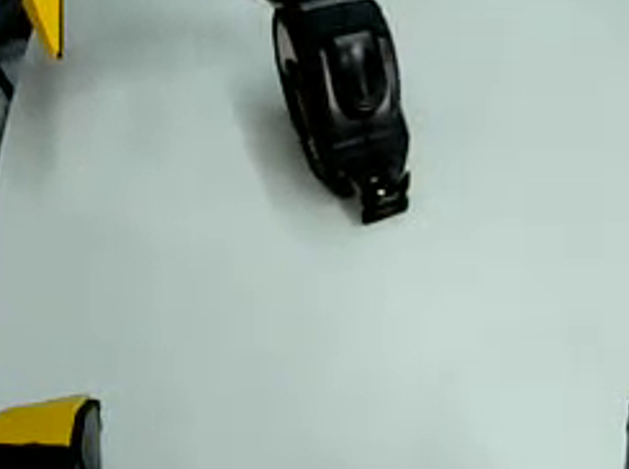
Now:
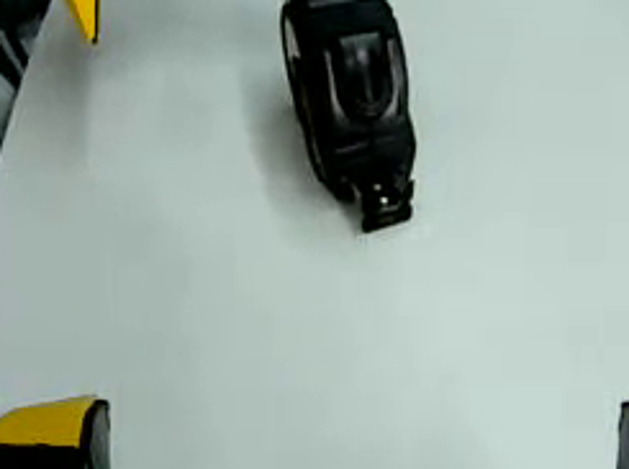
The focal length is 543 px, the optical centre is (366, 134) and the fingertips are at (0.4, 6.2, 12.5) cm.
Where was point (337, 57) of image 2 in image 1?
[333, 56]
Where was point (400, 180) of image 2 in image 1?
[396, 173]
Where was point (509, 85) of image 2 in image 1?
[493, 82]
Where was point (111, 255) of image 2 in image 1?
[113, 259]
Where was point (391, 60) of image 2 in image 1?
[383, 57]
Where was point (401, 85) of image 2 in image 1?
[394, 81]
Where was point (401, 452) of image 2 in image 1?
[399, 452]
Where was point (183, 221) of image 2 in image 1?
[183, 222]
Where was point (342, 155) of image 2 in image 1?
[340, 149]
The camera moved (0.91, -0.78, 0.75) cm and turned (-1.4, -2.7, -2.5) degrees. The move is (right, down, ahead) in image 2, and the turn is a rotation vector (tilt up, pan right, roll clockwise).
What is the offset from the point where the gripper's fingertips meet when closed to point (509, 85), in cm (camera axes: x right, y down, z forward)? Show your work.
In image 1: (493, 82)
Lens distortion: too large to triangulate
Depth ≈ 31.9 cm
Right of the camera ≈ 8.6 cm
Down from the camera ≈ -2.9 cm
Offset = (right, down, depth) − fingertips = (8.6, -2.9, 31.9) − (0.4, 6.2, 12.5) = (8.2, -9.1, 19.4) cm
Between the fingers? no
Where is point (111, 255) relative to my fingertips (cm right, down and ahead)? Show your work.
In image 1: (113, 259)
Lens distortion: large, but it mostly cancels out here
Without the rotation = (113, 259) rotated by (1.4, 2.7, 2.5) degrees = (140, 232)
Shift in x = 140 − 111 = 29 px
Pixels from centre = 140 − 366 = -226 px
Depth = (focal length × move right − pixels from centre × move ahead) / shift = (543 × 0.91 − (-226) × 0.75) / 29 = (494.13 − (-169.5)) / 29 = 663.63 / 29 = 22.9 cm
Right of the camera ≈ -11.9 cm
Down from the camera ≈ 5.6 cm
Offset = (right, down, depth) − fingertips = (-11.9, 5.6, 22.9) − (0.4, 6.2, 12.5) = (-12.3, -0.6, 10.4) cm
Between the fingers? no
